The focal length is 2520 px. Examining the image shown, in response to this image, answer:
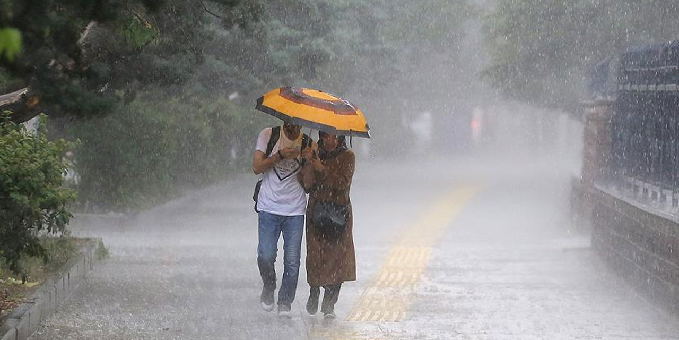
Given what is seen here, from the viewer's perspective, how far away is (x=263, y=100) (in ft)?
62.7

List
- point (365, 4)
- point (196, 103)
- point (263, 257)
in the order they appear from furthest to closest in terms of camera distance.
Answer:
point (365, 4)
point (196, 103)
point (263, 257)

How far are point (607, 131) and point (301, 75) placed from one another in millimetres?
23472

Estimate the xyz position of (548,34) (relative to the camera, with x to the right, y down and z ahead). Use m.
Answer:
(4.65, -3.02, 56.10)

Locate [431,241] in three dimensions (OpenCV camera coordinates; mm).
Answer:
(1245, 965, 34092)

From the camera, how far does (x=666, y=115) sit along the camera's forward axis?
2362cm

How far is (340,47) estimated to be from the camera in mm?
56570

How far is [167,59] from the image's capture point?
90.5 ft

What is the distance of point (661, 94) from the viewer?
23.8 m

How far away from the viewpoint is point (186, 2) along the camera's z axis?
20.9 m

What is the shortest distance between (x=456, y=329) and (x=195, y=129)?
104ft

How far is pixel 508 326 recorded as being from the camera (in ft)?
63.8

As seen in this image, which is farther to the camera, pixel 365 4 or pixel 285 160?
pixel 365 4

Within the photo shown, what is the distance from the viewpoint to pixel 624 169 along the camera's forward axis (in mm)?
28597

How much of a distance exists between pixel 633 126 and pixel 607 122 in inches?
182

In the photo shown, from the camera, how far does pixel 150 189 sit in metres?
40.9

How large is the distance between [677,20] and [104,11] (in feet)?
116

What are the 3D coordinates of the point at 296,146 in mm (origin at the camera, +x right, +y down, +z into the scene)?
(-324, -179, 19106)

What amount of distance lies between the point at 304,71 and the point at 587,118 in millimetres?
17492

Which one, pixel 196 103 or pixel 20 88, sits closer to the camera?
pixel 20 88

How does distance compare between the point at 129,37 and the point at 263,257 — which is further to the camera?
the point at 263,257

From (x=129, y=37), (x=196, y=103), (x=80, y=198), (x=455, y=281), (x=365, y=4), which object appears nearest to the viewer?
(x=129, y=37)

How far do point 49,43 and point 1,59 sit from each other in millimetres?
3259
